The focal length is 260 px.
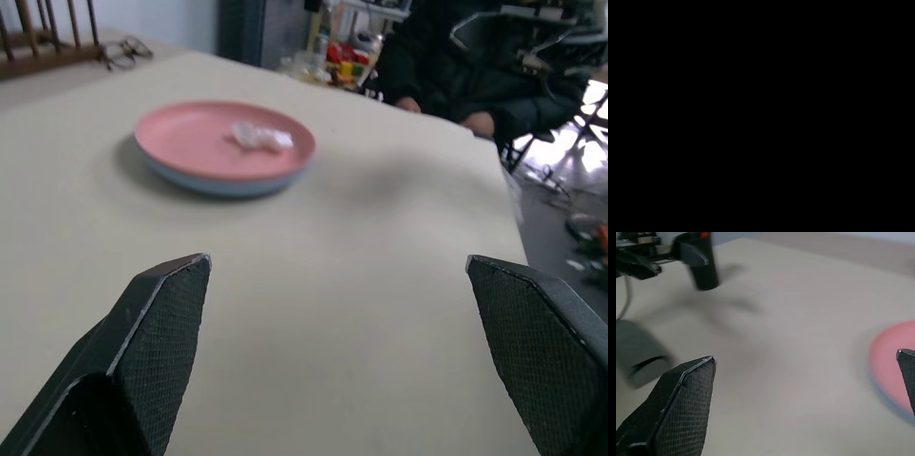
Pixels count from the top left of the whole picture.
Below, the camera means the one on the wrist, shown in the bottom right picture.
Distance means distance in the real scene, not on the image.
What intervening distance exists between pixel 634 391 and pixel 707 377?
325 millimetres

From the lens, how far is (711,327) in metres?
0.469

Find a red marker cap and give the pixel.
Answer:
[704,234]

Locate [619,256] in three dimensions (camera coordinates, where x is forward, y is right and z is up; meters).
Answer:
(0.305, -0.165, 0.099)

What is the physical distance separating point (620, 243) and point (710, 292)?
0.923 feet

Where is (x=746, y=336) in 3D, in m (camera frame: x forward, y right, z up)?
(0.429, -0.030, 0.011)

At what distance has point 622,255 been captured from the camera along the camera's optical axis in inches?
12.05

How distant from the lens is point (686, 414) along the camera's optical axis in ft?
0.237

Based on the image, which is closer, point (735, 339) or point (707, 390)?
point (707, 390)

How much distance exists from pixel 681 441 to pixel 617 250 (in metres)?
0.308

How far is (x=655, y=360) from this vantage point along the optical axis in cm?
37.4

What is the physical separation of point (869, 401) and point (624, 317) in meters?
0.484

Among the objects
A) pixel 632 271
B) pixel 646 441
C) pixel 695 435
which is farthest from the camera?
pixel 632 271

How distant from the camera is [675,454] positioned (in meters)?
0.065

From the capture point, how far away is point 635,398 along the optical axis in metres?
0.359

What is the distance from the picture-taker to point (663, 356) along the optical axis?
38.1 centimetres

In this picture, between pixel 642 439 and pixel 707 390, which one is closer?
pixel 642 439

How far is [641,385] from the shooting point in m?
0.374
